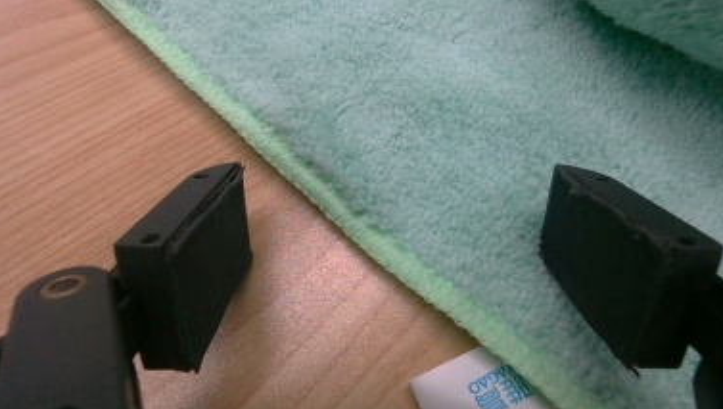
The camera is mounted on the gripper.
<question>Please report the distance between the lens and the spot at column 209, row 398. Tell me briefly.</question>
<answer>Measured from the camera, the spot at column 209, row 398 is 91 millimeters away.</answer>
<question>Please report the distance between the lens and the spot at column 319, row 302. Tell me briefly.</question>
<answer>Measured from the camera, the spot at column 319, row 302 is 99 millimeters away.</answer>
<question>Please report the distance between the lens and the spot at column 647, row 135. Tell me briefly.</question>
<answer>Measured from the camera, the spot at column 647, row 135 is 109 millimeters away.</answer>
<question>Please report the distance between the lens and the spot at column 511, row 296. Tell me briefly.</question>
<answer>Measured from the camera, the spot at column 511, row 296 is 90 millimeters away.</answer>
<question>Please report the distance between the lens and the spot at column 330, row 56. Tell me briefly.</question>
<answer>Measured from the camera, the spot at column 330, row 56 is 119 millimeters away.</answer>
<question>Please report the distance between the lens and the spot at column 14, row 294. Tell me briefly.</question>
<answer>Measured from the camera, the spot at column 14, row 294 is 100 millimeters away.</answer>
